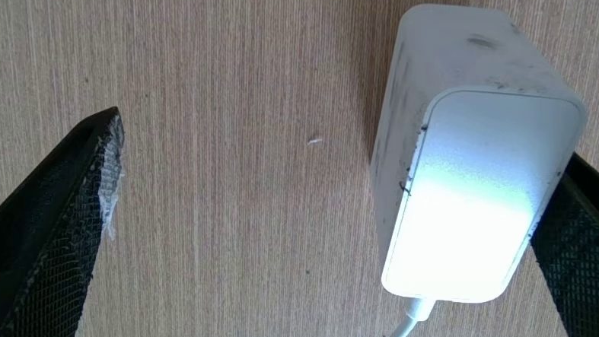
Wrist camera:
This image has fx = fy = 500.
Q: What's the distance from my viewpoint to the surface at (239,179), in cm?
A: 15.0
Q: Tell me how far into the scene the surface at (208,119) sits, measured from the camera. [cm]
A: 14.4
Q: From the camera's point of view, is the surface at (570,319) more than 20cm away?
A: No
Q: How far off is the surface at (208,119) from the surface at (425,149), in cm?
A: 7.1
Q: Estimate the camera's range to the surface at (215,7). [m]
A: 0.134
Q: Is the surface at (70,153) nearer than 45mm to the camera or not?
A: No
